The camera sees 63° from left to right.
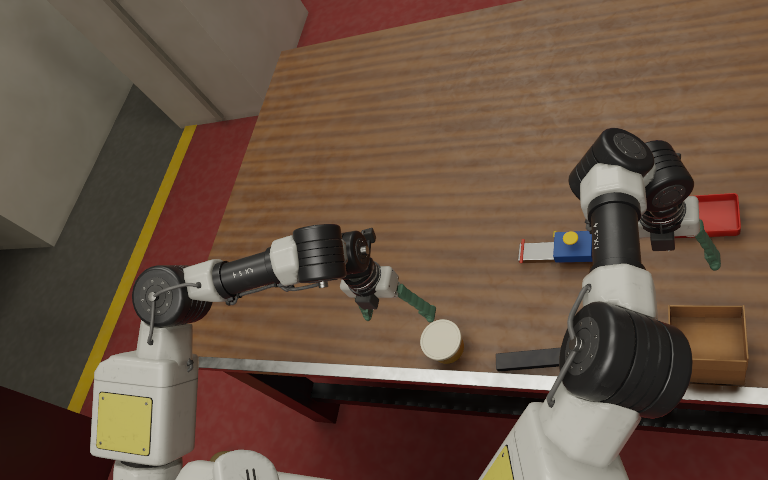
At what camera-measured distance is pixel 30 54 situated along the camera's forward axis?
12.843 ft

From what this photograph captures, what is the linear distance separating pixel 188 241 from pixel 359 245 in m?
2.650

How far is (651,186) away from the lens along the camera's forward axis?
2.683 ft

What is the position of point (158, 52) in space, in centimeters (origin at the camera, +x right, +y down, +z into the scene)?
(-122.7, -102.0, 341.1)

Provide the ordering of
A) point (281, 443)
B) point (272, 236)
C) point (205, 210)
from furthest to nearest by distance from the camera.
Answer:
point (205, 210)
point (281, 443)
point (272, 236)

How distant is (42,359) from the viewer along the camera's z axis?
3.512 meters

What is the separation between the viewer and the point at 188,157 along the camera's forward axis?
3.877 metres

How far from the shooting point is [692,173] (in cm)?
154.1

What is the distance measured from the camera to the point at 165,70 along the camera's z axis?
11.761 feet

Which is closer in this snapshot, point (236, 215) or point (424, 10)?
point (236, 215)

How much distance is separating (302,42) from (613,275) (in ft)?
11.912

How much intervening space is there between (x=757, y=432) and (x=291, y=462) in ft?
5.471

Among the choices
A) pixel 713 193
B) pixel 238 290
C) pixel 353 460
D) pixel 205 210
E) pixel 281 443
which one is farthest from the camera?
pixel 205 210

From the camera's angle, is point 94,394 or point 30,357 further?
point 30,357

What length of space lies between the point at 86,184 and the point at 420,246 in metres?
3.252

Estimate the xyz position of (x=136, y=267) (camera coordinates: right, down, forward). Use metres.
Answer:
(-1.401, 0.156, 3.548)

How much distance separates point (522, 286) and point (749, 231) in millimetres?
522

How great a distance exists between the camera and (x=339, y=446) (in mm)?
2494

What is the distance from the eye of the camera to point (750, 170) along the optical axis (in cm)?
148.5

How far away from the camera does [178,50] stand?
3.412 metres

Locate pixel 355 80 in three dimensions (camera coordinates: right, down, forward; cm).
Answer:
(-10.2, -57.3, 225.0)

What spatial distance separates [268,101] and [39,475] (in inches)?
71.19
